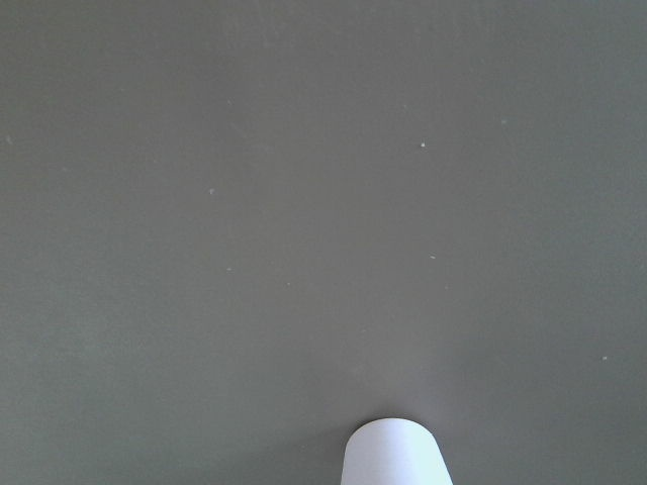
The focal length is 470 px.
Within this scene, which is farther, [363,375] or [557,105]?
[363,375]

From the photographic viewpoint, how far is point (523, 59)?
179 millimetres

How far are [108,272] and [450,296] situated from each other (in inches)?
6.75

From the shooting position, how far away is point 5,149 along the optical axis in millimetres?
205

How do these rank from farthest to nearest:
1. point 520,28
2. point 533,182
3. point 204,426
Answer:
point 204,426 → point 533,182 → point 520,28

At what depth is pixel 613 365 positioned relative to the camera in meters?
0.252

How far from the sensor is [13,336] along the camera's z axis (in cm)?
26.1

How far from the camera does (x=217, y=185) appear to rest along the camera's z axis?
0.689 ft

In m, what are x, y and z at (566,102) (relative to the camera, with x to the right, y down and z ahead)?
(0.096, -0.057, 0.186)

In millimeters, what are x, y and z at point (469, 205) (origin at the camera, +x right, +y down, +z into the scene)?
(65, -18, 210)

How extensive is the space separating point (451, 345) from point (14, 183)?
0.227m

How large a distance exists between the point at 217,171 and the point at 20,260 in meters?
0.116

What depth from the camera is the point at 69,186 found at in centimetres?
21.3

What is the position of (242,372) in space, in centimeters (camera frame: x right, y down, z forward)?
(-4.6, 7.2, 26.7)

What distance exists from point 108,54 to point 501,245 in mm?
186

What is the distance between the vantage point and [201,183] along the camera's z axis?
0.688ft

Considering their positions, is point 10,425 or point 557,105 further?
point 10,425

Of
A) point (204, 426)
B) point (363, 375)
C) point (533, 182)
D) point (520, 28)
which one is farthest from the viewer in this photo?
point (204, 426)

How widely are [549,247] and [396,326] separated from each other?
8.3 centimetres

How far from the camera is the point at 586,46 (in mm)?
176

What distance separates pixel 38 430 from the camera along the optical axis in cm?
30.1

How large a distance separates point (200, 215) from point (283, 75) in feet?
0.246

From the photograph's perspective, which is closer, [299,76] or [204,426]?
[299,76]
